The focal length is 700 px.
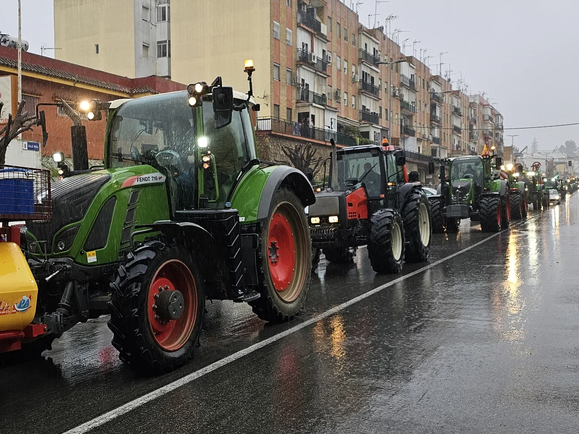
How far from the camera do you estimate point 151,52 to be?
50618 millimetres

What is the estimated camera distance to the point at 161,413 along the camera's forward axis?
15.3 feet

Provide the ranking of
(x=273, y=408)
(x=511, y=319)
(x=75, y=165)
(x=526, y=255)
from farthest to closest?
(x=526, y=255), (x=511, y=319), (x=75, y=165), (x=273, y=408)

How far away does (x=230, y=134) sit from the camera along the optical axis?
7413 mm

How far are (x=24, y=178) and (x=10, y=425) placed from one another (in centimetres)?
169

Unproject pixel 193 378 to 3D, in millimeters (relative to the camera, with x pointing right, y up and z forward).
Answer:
(-761, -1275, 5519)

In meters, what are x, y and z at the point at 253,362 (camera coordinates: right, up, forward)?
(-0.31, -1.25, 6.08)

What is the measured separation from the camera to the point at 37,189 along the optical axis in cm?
500

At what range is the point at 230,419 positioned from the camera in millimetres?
4581

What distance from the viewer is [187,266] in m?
5.98

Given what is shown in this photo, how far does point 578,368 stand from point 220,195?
3536 millimetres

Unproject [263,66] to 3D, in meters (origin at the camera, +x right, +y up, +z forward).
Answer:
(-1.73, 9.80, 45.76)

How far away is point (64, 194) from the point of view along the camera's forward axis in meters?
5.65

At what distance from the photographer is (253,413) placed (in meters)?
4.71

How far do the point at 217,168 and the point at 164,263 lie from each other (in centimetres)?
171

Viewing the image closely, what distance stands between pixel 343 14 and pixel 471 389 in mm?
57121

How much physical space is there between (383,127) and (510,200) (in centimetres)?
4010

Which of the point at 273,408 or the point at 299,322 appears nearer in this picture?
the point at 273,408

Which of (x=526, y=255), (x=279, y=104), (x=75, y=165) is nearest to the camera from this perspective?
(x=75, y=165)

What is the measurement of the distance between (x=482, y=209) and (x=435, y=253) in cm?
725

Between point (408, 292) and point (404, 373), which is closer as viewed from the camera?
point (404, 373)

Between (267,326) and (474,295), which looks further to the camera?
(474,295)

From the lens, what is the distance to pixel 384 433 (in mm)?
4373
